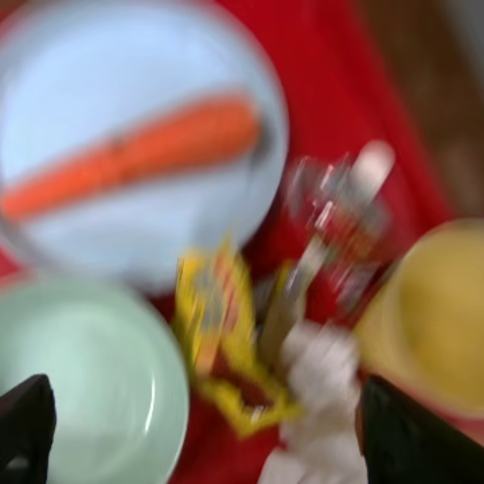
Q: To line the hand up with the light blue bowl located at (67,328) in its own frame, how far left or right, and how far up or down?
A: 76 mm to the left, then 71 mm down
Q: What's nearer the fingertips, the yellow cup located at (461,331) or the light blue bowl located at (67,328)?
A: The light blue bowl
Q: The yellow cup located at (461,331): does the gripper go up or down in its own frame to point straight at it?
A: Down
